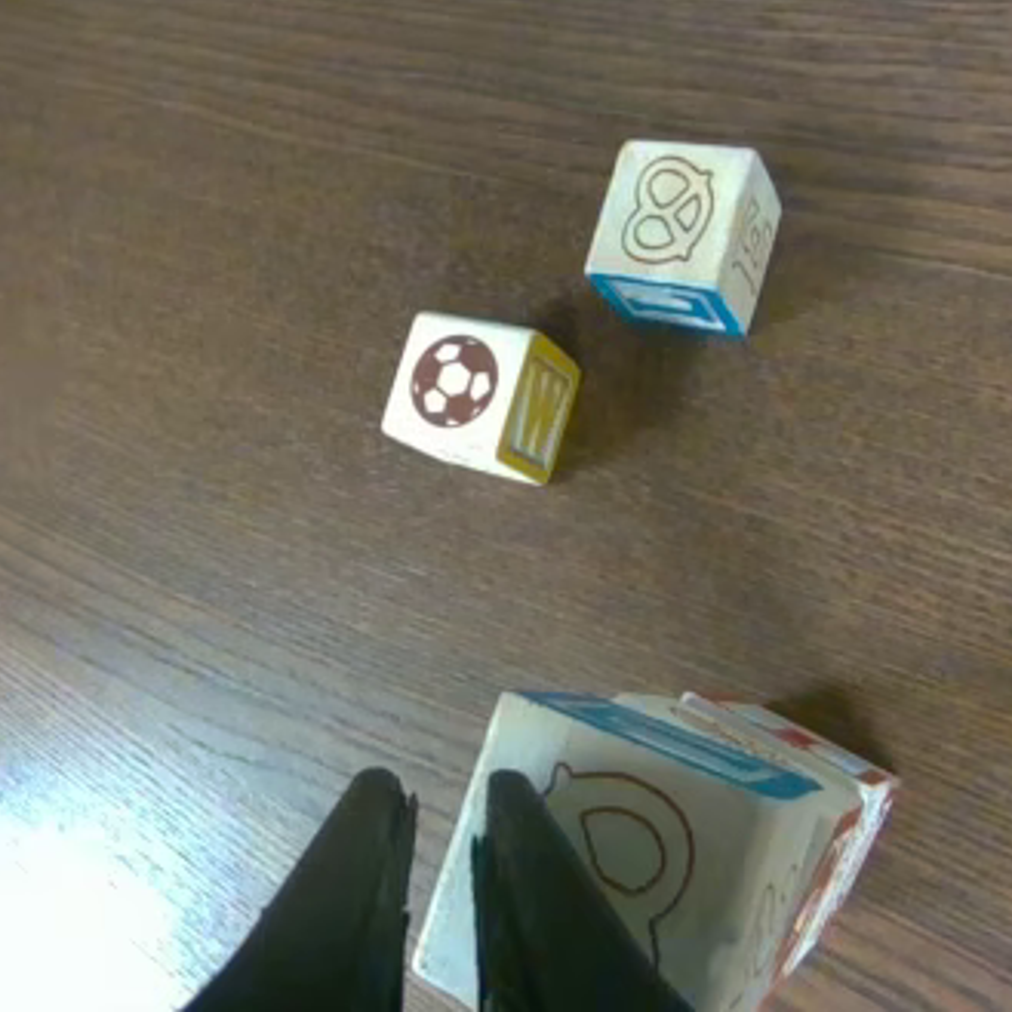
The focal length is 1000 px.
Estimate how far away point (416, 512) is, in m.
0.25
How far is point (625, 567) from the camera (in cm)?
22.5
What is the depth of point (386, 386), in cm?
26.7
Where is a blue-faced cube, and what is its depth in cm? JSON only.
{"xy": [690, 210], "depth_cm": 20.3}
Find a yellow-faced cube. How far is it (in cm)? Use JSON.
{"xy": [487, 379], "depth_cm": 21.6}
